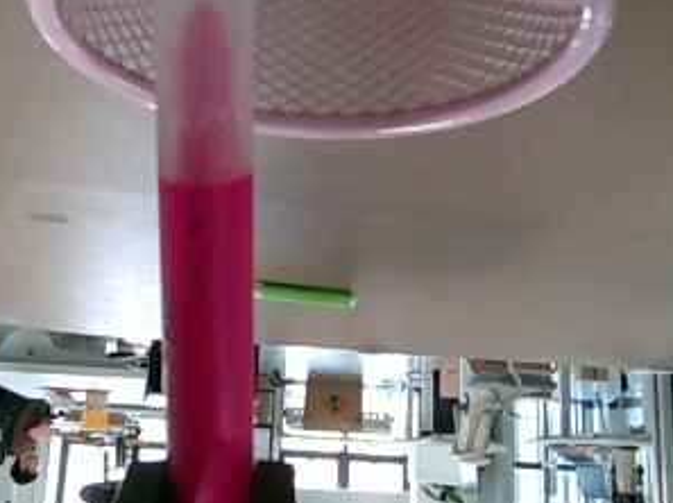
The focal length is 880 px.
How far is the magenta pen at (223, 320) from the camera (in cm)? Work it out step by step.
True span ≈ 1.4 cm
Endpoints: (165, 319), (256, 321)
Span in the image = √((256 − 165)² + (321 − 319)²) = 91 px
Depth = focal length × true span ÷ span in the image = 880 × 1.4 ÷ 91 = 13.5 cm
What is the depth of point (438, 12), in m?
0.16
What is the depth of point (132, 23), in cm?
16.1
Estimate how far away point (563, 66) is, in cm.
13.9
